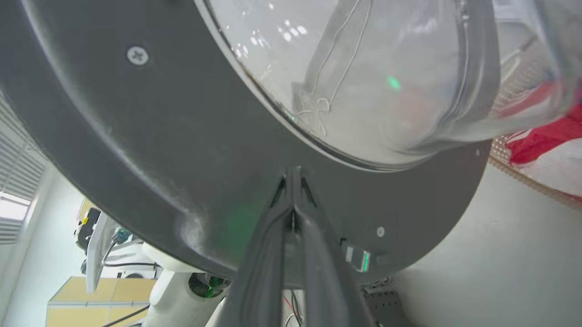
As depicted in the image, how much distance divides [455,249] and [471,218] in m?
0.078

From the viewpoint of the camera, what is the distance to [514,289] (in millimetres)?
392

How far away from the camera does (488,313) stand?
41.4 cm

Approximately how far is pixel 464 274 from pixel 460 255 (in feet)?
0.134

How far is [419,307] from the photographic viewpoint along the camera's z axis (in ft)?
1.722

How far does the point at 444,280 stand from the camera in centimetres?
49.4

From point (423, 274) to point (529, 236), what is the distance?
23.2 centimetres

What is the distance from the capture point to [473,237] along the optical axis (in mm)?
467

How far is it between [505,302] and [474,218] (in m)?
0.163

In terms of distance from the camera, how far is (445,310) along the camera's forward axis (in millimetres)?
478

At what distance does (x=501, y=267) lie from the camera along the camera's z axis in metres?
0.416

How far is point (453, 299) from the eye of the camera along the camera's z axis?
469 mm

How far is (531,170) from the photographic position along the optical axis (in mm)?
338

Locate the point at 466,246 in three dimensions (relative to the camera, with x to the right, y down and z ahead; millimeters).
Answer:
(387, 190, 473)

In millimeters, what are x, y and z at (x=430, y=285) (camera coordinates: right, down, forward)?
(336, 300, 517)

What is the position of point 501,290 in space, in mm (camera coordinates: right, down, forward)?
(411, 255, 407)
